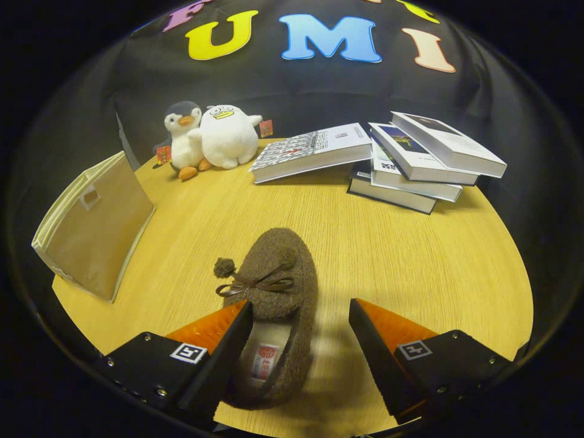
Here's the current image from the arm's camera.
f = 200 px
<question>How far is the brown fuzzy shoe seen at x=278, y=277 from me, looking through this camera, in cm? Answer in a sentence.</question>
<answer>The brown fuzzy shoe seen at x=278, y=277 has a depth from the camera of 17.8 centimeters.</answer>
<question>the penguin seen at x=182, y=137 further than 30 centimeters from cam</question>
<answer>Yep.</answer>
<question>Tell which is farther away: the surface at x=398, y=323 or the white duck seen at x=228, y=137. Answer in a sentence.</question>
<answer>Of the surface at x=398, y=323 and the white duck seen at x=228, y=137, the more remote from the camera is the white duck seen at x=228, y=137.</answer>
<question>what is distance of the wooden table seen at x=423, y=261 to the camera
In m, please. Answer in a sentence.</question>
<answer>In this image, the depth of the wooden table seen at x=423, y=261 is roughly 0.210 meters.</answer>
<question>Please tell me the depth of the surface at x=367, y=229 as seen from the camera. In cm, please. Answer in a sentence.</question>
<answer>From the lens, the surface at x=367, y=229 is about 26.8 centimeters away.</answer>
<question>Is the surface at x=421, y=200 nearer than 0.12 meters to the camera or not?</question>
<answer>Nope.</answer>
